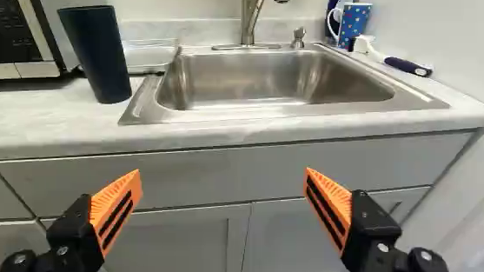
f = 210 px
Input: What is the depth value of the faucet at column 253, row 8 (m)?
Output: around 0.653 meters
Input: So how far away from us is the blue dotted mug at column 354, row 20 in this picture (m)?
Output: around 0.690 meters
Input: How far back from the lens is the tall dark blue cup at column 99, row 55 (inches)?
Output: around 14.4 inches
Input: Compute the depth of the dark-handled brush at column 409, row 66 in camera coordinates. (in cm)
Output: around 53.3 centimeters
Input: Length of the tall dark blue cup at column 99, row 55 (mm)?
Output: around 170 millimeters
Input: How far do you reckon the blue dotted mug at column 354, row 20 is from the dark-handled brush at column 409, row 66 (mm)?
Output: around 260 millimeters
